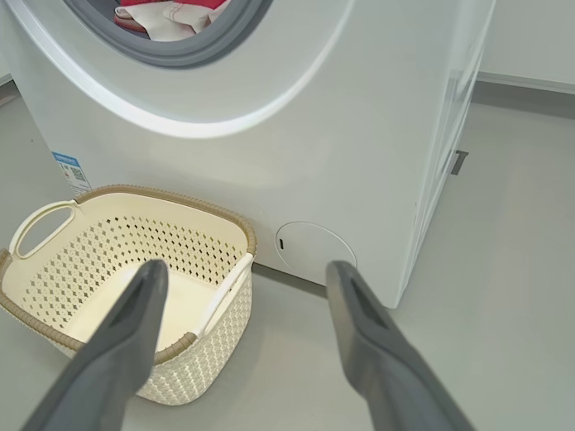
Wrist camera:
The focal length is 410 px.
How far does the camera sit from the surface at x=551, y=225? Answer: About 65.4 centimeters.
What's the difference between how far the surface at x=155, y=2 is and how far the surface at x=257, y=25 is from the camera? Answer: About 8.2 centimeters.
By what amount is the surface at x=529, y=107 deeper than the surface at x=146, y=45? Answer: About 47.6 centimeters.
Which is closer: the surface at x=411, y=102, the surface at x=467, y=164? Answer: The surface at x=411, y=102.
